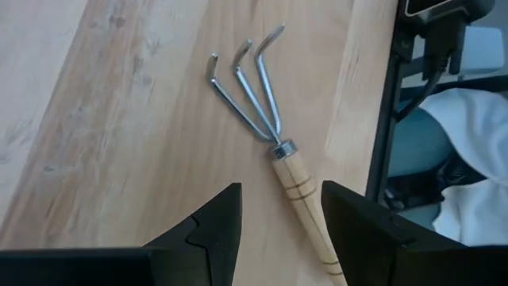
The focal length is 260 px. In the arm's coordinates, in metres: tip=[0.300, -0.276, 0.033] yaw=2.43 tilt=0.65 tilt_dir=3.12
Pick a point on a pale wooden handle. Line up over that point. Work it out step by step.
Pale wooden handle: pixel (298, 184)
Spot straight below the gripper: (243, 183)
Gap right in the image ≈ 0.025 m
Gap up in the image ≈ 0.000 m
Image right, in the arm's axes = (cos(yaw), sin(yaw)) = (cos(2.43), sin(2.43)) = (-0.757, 0.653)
Image up, in the arm's axes = (-sin(yaw), cos(yaw)) = (-0.653, -0.757)
Move = gap right × image right + gap up × image up = 0.025 × (-0.757, 0.653) + 0.000 × (-0.653, -0.757) = (-0.019, 0.016) m
New position = tip + move = (0.300, -0.276) + (-0.019, 0.016) = (0.281, -0.260) m
Distance to move = √((-0.019)² + 0.016²) = 0.025 m
Lined up already (within 0.02 m)? 0.025 ≥ 0.02, so no
